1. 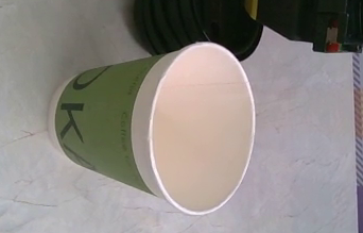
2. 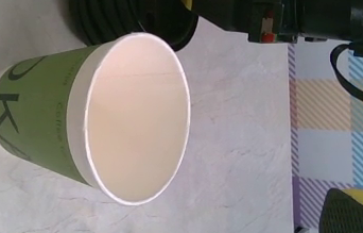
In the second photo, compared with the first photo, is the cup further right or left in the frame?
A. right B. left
B

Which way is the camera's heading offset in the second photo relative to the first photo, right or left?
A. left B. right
B

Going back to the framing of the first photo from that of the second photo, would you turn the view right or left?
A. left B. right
A

